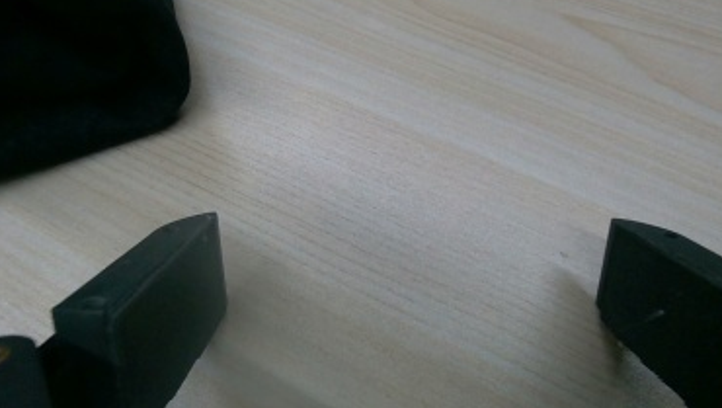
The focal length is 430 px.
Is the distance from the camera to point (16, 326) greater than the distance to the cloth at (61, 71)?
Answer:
No
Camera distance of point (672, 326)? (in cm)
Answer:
6.7 centimetres
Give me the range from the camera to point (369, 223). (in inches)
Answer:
4.3 inches
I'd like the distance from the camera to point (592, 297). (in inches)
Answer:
3.9 inches
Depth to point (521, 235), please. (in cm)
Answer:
10.8 centimetres
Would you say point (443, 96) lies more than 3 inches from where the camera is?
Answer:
Yes
